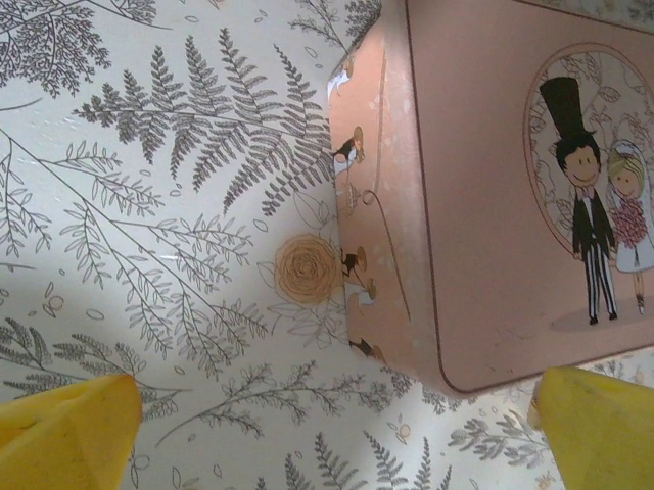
With the gripper as reference, the box seen at 492,123 sits to the right.
To reach the cartoon couple seen at 629,240, the hand has to go right.
In the tool frame, the box seen at 492,123's up/down displacement from the approach line is four centimetres up.
